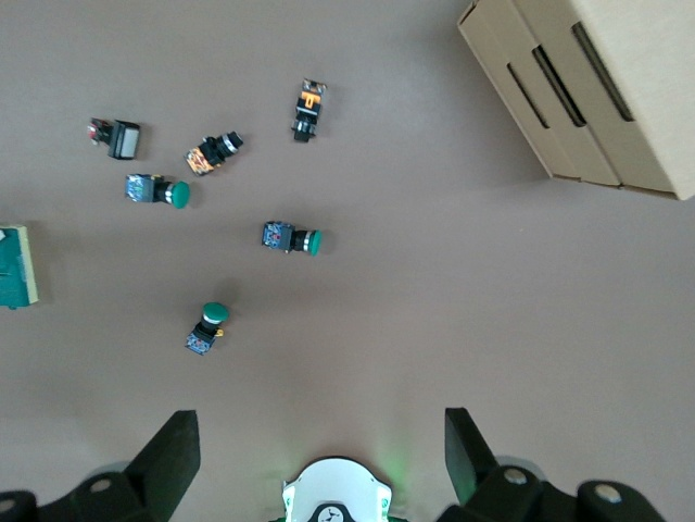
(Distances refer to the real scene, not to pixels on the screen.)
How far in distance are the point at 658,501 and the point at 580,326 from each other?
37.1cm

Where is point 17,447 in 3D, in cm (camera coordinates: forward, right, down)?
(73.5, -58.5, 32.5)

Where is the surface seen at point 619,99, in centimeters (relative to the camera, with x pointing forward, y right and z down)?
(32.9, 21.3, -12.9)

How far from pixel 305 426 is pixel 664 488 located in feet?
2.039

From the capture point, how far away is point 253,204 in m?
0.606

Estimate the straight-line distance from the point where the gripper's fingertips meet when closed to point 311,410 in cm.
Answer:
56.6

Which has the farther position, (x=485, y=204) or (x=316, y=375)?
(x=316, y=375)

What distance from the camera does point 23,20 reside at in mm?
549

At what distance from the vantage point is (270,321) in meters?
0.654

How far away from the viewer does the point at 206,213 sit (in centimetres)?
61.1

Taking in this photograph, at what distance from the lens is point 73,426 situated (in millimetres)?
720

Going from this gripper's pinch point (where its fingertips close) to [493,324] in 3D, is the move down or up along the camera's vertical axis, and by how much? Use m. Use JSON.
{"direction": "down", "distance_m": 0.035}

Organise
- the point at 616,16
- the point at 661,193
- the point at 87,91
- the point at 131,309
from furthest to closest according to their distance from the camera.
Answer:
the point at 131,309
the point at 87,91
the point at 661,193
the point at 616,16

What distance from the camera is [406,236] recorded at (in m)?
0.612

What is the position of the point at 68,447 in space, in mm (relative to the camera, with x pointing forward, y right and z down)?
(732, -494, 325)

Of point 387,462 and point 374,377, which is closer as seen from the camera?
point 374,377

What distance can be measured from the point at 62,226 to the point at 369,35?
52.2cm

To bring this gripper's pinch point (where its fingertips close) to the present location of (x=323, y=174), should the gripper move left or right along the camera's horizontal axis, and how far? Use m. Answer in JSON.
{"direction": "left", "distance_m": 0.027}

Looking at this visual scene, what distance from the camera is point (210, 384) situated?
0.688 meters

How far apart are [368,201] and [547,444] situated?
0.506m

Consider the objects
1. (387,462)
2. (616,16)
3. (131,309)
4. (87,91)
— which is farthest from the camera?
(387,462)

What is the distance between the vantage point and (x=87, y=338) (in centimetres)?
67.3

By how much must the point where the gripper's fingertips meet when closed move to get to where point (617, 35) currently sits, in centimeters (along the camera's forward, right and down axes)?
(14.5, 20.9, -22.8)

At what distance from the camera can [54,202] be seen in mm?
614

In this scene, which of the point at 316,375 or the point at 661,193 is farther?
the point at 316,375

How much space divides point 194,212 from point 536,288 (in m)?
0.518

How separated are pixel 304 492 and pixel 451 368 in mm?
318
